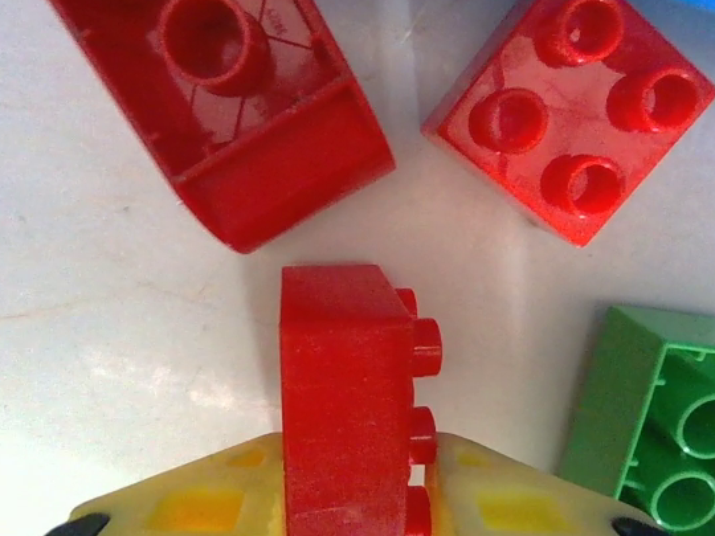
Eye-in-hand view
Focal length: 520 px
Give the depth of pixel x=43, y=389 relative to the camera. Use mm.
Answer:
109 mm
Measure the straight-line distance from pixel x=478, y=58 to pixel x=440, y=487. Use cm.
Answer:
6.8 cm
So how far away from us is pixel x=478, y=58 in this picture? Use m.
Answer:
0.087 m
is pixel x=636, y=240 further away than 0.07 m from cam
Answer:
yep
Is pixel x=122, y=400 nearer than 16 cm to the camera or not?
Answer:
yep
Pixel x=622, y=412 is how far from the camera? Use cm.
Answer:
9.5 cm
